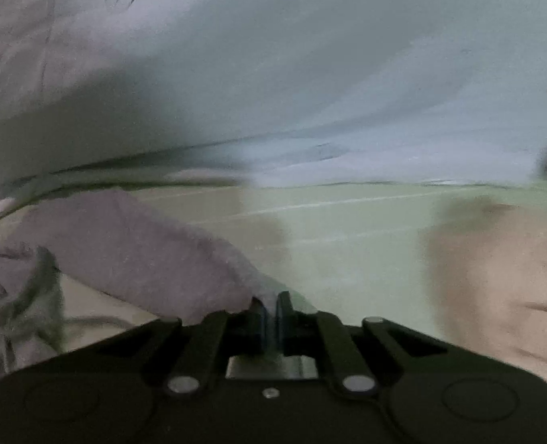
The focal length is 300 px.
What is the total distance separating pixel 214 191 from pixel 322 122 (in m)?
0.142

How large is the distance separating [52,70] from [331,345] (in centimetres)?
29.6

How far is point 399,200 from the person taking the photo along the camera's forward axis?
32.4 centimetres

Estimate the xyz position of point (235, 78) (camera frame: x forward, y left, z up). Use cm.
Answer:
(25.2, 3.5, 13.3)

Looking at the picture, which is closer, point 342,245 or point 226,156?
point 342,245

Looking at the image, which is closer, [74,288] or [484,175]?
[74,288]

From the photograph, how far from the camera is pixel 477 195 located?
1.115 feet

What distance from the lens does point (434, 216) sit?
1.005ft

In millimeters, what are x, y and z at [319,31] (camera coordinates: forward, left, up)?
(224, -40, 170)

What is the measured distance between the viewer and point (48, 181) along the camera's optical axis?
292 mm

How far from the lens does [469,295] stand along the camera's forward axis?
20.3 centimetres

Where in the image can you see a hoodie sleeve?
(139, 251)

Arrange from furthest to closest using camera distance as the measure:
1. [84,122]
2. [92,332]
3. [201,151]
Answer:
[201,151] > [84,122] > [92,332]

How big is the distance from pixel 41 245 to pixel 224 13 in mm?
274

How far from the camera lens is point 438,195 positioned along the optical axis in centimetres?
33.5

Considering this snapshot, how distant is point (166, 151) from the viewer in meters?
0.305

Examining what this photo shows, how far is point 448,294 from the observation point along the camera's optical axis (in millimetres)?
229

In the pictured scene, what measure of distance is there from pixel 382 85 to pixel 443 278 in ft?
0.685
